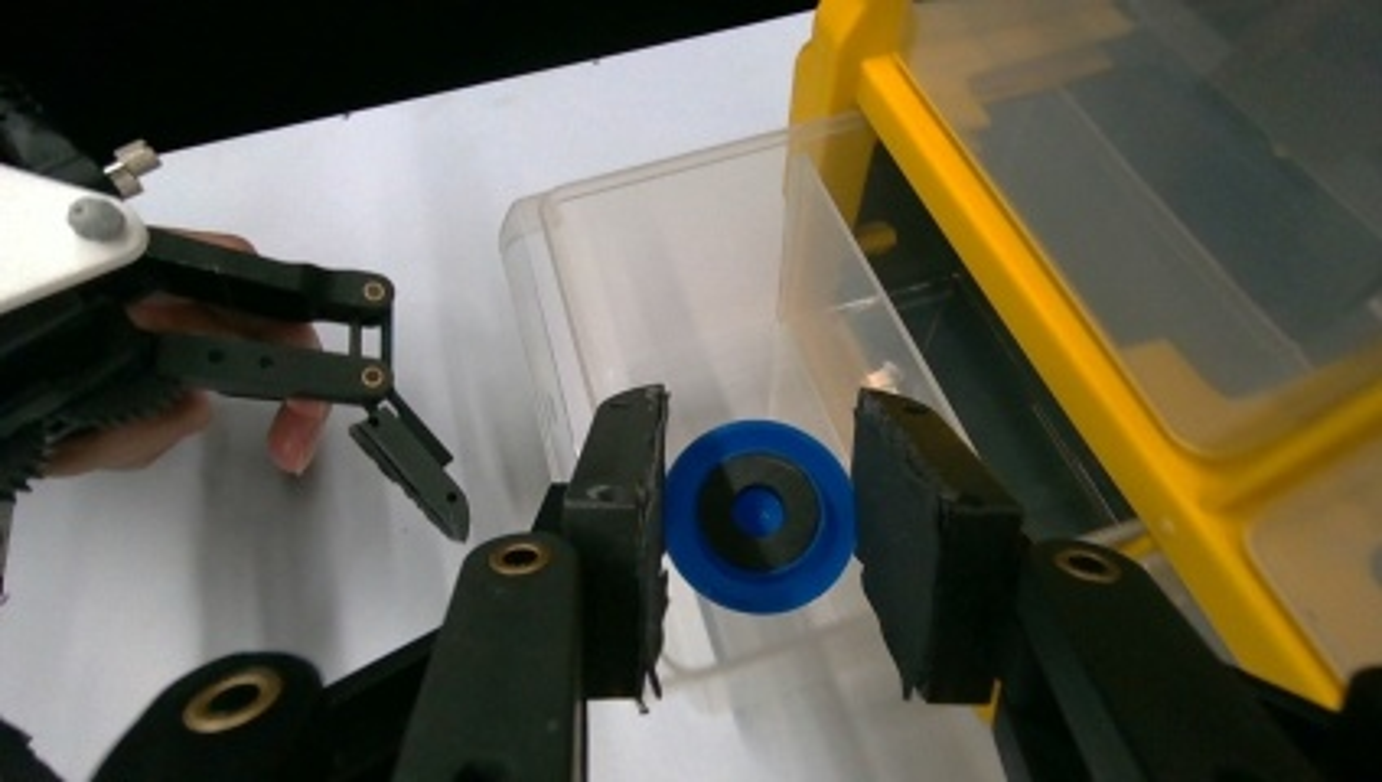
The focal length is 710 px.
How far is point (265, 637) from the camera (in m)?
0.224
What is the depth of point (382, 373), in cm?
17.9
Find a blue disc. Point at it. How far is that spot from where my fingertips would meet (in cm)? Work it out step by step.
Where the fingertips would meet: at (745, 432), depth: about 11.2 cm
Blue disc: at (774, 509), depth: about 8.6 cm
Forward = object depth - fingertip depth = 8.6 - 11.2 = -2.6 cm
Right of the fingertips: about 0.1 cm
Down from the fingertips: about 0.8 cm
Straight-line distance = sqrt(forward^2 + right^2 + down^2) = sqrt((-2.6)^2 + 0.1^2 + 0.8^2) = 2.7 cm
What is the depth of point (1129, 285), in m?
0.119
